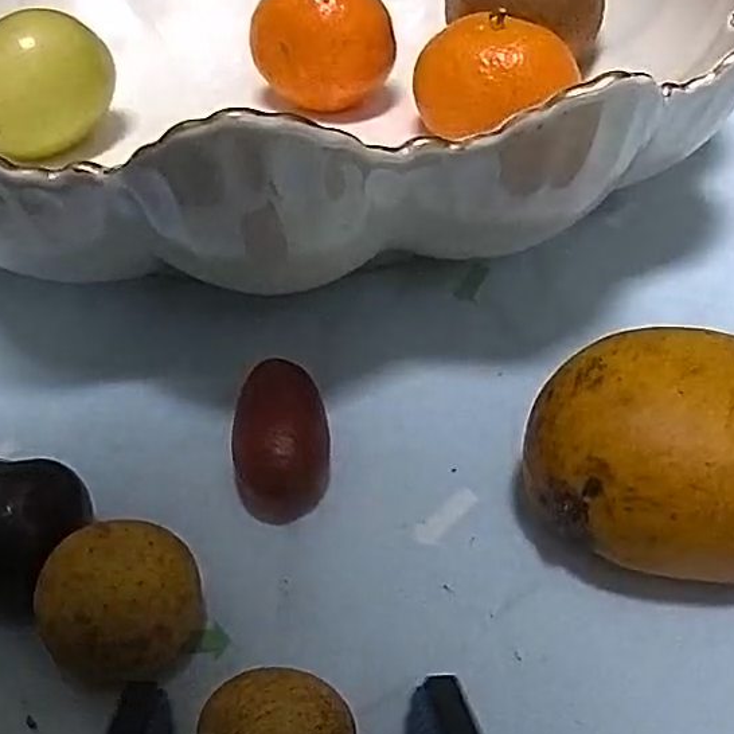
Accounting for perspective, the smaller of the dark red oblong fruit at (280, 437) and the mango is the dark red oblong fruit.
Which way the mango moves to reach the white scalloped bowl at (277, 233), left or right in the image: left.
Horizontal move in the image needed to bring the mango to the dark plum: left.
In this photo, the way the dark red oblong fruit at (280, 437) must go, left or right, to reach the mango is right.
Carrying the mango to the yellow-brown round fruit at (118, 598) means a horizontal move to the left in the frame.
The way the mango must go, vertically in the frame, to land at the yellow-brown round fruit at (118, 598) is down.
